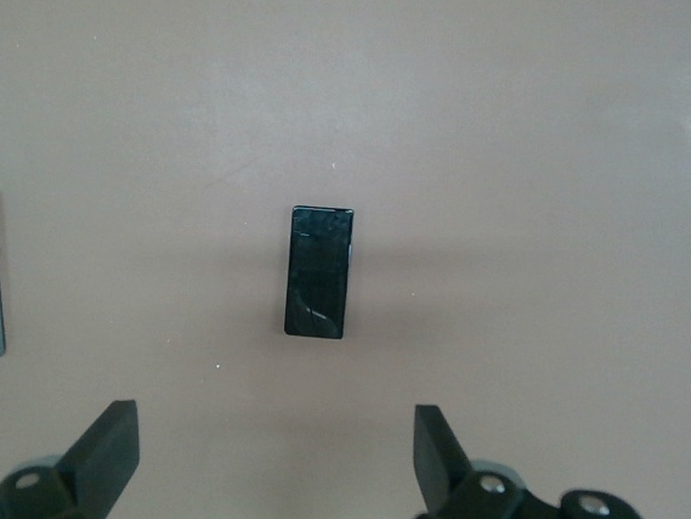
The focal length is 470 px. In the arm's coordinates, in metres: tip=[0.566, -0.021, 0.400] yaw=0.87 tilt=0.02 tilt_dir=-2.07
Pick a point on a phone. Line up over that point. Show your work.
Phone: at (321, 236)
Where the gripper would land: (306, 254)
Error right in the image ~ 0.017 m
Error up in the image ~ 0.021 m
Image right, in the arm's axes = (cos(yaw), sin(yaw)) = (cos(0.87), sin(0.87)) = (0.645, 0.764)
Image up, in the arm's axes = (-sin(yaw), cos(yaw)) = (-0.764, 0.645)
Move = error right * image right + error up * image up = 0.017 * (0.645, 0.764) + 0.021 * (-0.764, 0.645) = (-0.005, 0.027) m
Goal = tip + move = (0.566, -0.021) + (-0.005, 0.027) = (0.561, 0.006) m
Length of the move = sqrt((-0.005)**2 + 0.027**2) = 0.027 m
Lined up already (within 0.02 m)? 0.027 >= 0.02, so no
